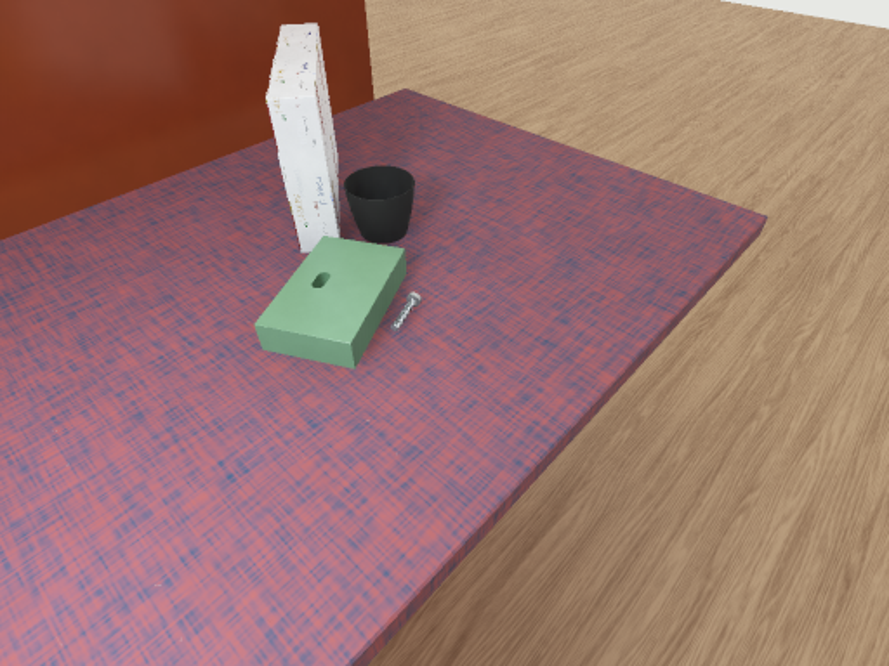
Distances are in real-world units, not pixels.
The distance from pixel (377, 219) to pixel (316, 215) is 6.7 cm.
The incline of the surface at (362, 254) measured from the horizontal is 0°.
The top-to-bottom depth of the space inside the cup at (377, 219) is 6.2 cm.
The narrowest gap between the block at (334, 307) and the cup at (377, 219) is 3.7 cm.
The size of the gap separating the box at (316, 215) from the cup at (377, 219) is 1.3 cm.
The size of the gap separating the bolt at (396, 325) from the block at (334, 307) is 1.6 cm.
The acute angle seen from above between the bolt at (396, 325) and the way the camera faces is 22°.
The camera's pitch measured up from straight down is 46°.
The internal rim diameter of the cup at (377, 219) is 7.9 cm.
